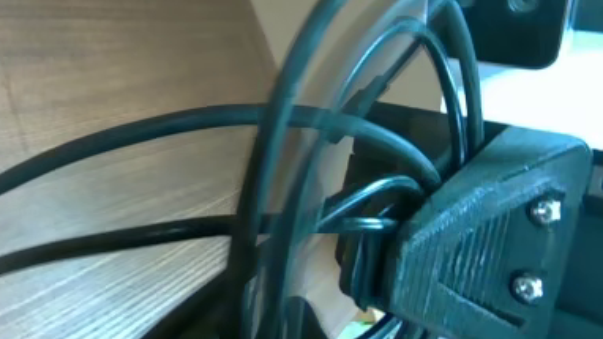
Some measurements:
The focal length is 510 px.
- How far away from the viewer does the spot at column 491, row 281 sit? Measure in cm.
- approximately 13.5 centimeters
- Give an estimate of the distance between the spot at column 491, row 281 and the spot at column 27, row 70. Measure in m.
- approximately 0.498 meters
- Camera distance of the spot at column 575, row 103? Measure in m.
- approximately 0.162 meters
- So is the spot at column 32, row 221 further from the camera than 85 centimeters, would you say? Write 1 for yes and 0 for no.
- 0
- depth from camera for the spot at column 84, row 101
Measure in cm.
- approximately 53.6 centimeters
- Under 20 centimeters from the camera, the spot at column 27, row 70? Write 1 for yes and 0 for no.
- 0
